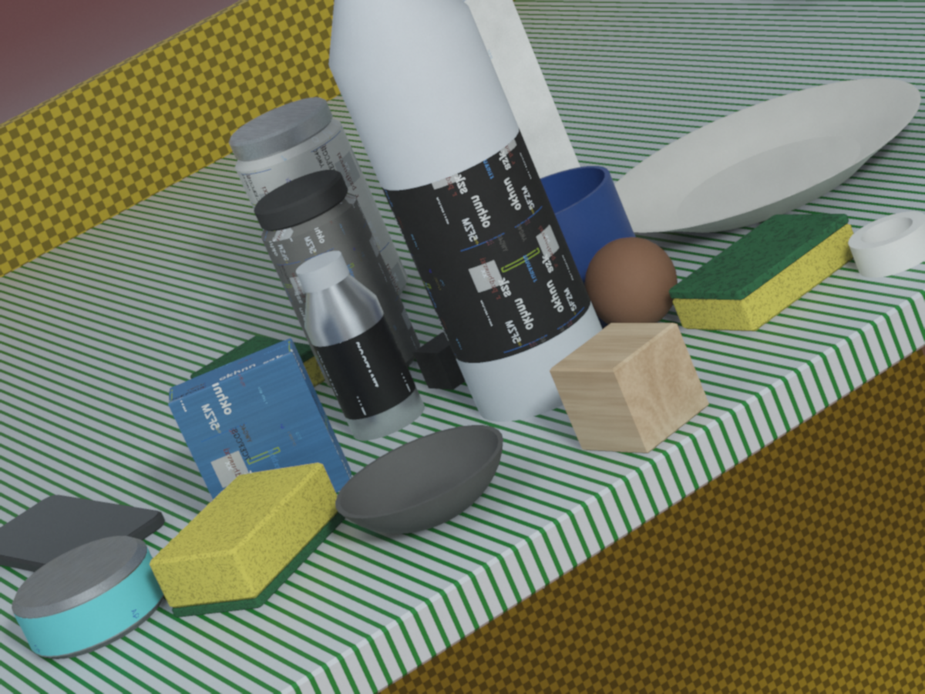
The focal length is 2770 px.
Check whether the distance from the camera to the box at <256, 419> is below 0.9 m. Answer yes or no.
no
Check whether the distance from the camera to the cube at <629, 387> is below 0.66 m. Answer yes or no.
no
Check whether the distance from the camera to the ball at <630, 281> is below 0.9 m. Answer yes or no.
no
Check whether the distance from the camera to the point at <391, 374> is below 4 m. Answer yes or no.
yes
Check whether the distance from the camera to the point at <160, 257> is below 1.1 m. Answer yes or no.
no
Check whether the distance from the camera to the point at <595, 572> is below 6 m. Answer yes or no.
yes
